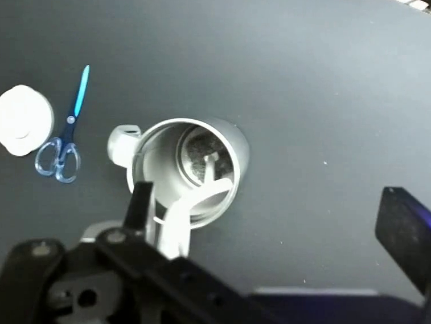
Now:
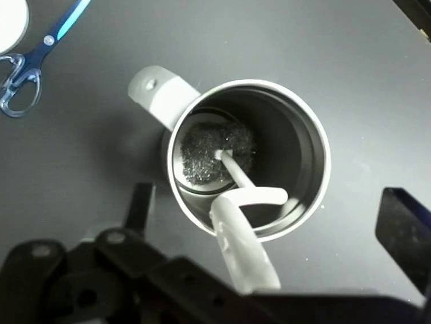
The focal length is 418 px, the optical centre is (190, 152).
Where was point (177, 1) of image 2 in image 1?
[147, 51]
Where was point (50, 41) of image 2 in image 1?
[71, 119]
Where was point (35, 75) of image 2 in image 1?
[71, 148]
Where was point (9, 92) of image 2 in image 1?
[59, 166]
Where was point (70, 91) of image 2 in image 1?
[99, 149]
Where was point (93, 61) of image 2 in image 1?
[105, 121]
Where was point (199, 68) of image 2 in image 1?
[183, 93]
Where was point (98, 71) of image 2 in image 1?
[112, 127]
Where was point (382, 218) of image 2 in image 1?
on the gripper
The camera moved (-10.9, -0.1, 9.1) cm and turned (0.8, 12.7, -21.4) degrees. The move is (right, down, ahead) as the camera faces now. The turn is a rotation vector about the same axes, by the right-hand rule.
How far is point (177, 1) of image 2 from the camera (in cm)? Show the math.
Match in image 1: (147, 51)
Lens distortion: small
Corrected for the turn = (147, 51) rotated by (-0.8, -12.7, 21.4) degrees = (93, 27)
Shift in x = 93 - 177 = -84 px
Pixels from centre = 93 - 190 = -97 px
Depth = (focal length * move right - pixels from centre * move ahead) / shift = (418 * (-10.9) - (-97) * 9.1) / (-84) = (-4556.2 - (-882.7)) / (-84) = -3673.5 / (-84) = 43.7 cm
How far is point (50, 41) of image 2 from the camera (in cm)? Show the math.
Match in image 1: (71, 119)
Lens distortion: small
Corrected for the turn = (71, 119) rotated by (-0.8, -12.7, 21.4) degrees = (-13, 59)
Shift in x = -13 - 50 = -63 px
Pixels from centre = -13 - 190 = -203 px
Depth = (focal length * move right - pixels from centre * move ahead) / shift = (418 * (-10.9) - (-203) * 9.1) / (-63) = (-4556.2 - (-1847.3)) / (-63) = -2708.9 / (-63) = 43.0 cm
